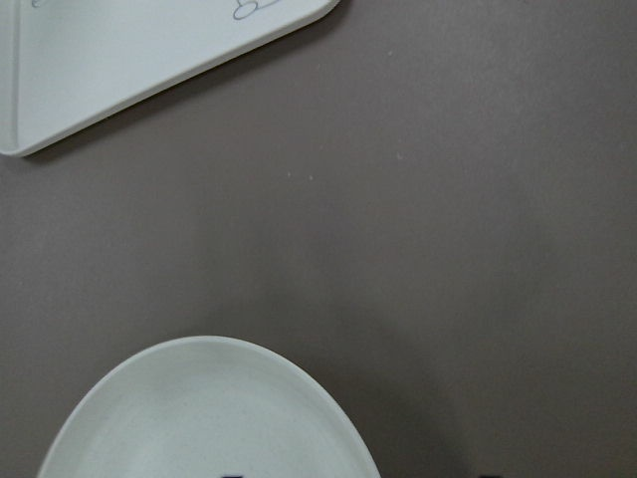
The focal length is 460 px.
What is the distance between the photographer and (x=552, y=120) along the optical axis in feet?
0.829

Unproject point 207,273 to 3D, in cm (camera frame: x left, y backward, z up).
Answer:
(7.2, -29.6, -2.3)

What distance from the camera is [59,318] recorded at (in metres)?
0.323

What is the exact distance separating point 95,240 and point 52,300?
0.172 feet

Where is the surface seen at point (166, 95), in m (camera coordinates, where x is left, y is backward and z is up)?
(0.114, -0.342, 0.106)

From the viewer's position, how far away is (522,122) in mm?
258

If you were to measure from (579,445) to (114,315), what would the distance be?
0.279 m

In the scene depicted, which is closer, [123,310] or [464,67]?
[464,67]

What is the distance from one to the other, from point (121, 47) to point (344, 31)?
0.186 metres

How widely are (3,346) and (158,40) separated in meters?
0.255

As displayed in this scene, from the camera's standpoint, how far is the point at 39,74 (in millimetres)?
394

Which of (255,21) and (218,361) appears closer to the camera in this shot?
(218,361)

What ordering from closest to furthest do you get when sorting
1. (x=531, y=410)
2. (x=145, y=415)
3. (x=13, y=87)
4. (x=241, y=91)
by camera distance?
(x=531, y=410)
(x=145, y=415)
(x=241, y=91)
(x=13, y=87)

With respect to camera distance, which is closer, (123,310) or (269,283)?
(269,283)

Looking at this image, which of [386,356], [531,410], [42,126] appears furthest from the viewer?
[42,126]

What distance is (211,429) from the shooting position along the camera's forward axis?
10.25 inches

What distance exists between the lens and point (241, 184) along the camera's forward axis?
30.5cm

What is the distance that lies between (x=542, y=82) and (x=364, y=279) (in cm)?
15.1

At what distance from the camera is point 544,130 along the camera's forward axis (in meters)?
0.253

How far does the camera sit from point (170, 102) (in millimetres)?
339

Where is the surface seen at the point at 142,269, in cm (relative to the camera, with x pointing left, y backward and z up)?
(12.0, -31.2, -2.2)

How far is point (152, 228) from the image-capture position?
31.8 centimetres

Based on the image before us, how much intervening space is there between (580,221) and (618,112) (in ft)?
0.210
